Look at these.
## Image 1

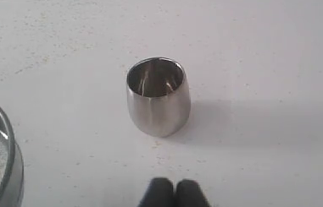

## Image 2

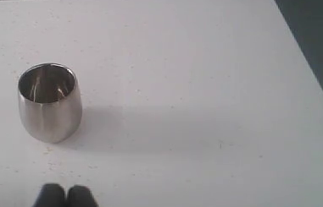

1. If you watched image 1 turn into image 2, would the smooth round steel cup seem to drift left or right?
Left
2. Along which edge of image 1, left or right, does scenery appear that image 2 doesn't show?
Left
